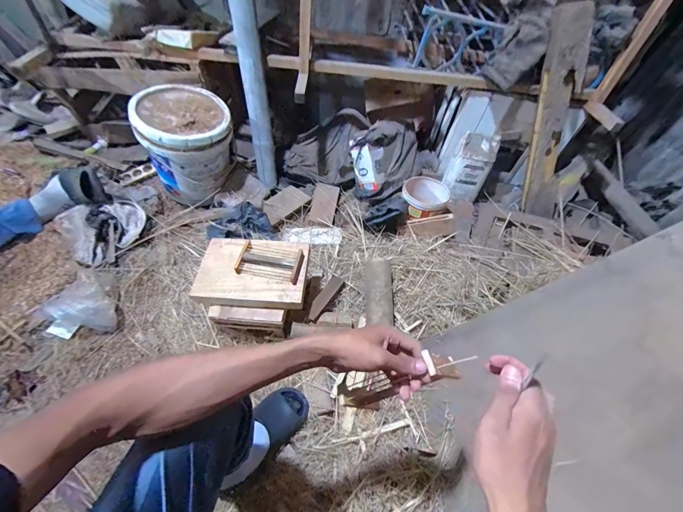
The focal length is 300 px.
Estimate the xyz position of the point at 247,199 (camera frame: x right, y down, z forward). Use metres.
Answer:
(-0.358, -0.214, 1.130)

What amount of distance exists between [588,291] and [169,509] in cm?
71.3

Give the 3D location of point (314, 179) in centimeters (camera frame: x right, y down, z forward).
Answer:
(-11.8, -32.8, 127.2)

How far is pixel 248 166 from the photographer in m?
1.341

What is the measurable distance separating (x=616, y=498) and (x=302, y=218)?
3.405 ft

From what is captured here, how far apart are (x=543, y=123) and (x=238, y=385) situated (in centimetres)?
125.3

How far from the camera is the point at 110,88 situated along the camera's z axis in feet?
3.735

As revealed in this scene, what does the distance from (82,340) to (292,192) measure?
81.3 cm

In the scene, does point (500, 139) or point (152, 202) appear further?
point (500, 139)

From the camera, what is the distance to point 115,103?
1255 mm

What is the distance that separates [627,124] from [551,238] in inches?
35.41

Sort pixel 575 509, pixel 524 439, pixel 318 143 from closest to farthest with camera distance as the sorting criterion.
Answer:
pixel 524 439 < pixel 575 509 < pixel 318 143

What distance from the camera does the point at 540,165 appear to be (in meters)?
1.099

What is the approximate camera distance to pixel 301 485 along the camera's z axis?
67.0cm

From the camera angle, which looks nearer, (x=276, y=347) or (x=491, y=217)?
(x=276, y=347)

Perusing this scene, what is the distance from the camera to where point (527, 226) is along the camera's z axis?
44.65 inches

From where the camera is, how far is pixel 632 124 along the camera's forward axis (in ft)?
4.592

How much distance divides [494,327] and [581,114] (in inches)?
38.39

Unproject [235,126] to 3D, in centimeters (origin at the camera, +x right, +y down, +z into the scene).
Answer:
(-49.2, -60.2, 137.7)

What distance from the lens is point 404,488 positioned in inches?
25.48

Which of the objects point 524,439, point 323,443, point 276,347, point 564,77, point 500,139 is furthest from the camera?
point 500,139

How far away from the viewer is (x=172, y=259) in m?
0.968

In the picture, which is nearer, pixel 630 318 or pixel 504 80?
pixel 630 318
